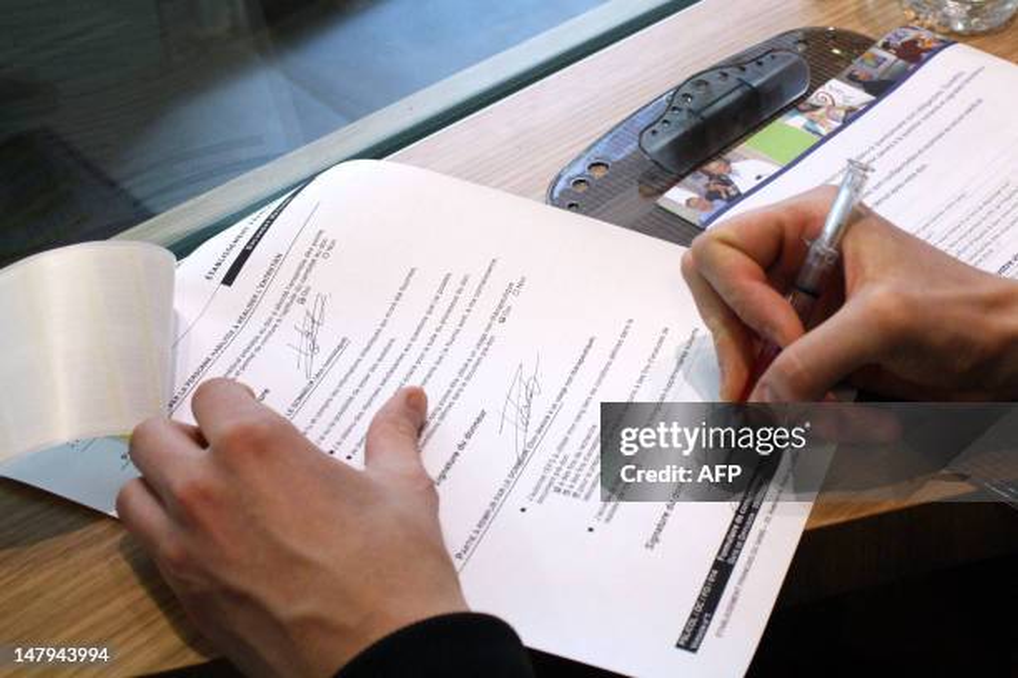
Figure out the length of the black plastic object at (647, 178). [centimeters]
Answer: 19.4 centimeters
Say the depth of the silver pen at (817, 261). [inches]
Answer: 31.3 inches
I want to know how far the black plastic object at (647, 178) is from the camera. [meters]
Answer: 0.934 meters
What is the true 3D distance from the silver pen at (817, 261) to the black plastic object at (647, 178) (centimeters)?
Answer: 16.5 centimeters
